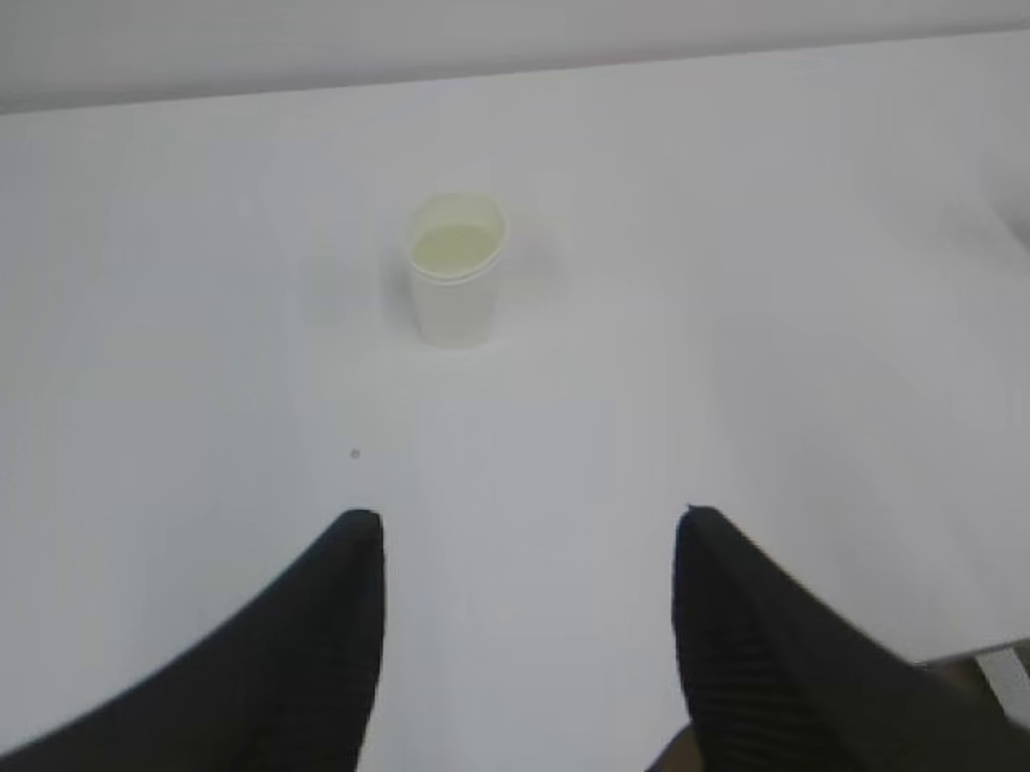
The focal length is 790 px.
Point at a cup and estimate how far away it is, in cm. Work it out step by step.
Pixel: (459, 229)
Endpoints: (457, 193), (457, 346)
Apparent size = 346 − 193 = 153 px
Real size ≈ 10.1 cm
Depth = focal length × real size ÷ apparent size = 790 × 10.1 ÷ 153 = 52.2 cm
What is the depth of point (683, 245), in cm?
60.6
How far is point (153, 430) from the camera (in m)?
0.49
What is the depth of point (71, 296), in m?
0.56
